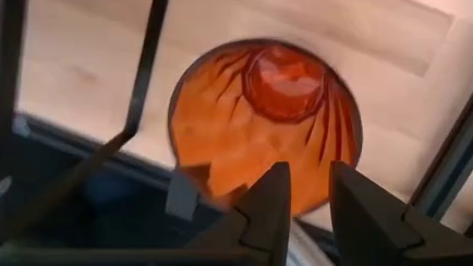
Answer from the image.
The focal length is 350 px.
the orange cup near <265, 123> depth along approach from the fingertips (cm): 14.3
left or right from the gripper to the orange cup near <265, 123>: left
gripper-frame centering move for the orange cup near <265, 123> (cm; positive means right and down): (-2.2, 4.2)
